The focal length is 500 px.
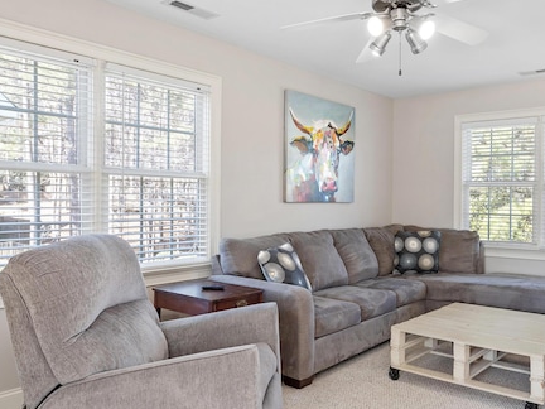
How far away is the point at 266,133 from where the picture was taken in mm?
4326

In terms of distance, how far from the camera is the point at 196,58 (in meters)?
3.76

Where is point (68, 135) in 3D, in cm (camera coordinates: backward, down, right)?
(-308, -41, -122)

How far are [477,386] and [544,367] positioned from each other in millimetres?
390

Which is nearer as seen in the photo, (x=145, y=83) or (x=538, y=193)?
(x=145, y=83)

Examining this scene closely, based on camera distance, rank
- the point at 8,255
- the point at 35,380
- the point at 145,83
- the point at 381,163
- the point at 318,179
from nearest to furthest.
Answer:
the point at 35,380, the point at 8,255, the point at 145,83, the point at 318,179, the point at 381,163

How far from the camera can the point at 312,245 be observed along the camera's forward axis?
427 cm

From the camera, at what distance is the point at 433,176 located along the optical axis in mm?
5638

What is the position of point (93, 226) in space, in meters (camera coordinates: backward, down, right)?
(-3.19, 0.14, -1.11)

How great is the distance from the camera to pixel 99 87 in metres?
3.19

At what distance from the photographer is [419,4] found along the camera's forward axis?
8.04 feet

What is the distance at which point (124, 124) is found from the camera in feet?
11.0

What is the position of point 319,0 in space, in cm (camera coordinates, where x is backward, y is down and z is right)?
(-304, -123, 29)

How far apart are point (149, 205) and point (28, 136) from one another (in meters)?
0.89

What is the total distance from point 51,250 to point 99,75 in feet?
5.28

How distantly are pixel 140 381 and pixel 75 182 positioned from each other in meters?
1.71

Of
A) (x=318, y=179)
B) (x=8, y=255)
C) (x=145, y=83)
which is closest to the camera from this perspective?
(x=8, y=255)

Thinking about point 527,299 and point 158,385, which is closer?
point 158,385

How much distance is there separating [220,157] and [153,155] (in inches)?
22.6

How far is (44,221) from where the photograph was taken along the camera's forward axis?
296 cm

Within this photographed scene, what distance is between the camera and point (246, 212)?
417cm

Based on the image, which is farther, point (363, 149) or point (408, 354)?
point (363, 149)

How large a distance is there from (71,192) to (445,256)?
11.8 feet
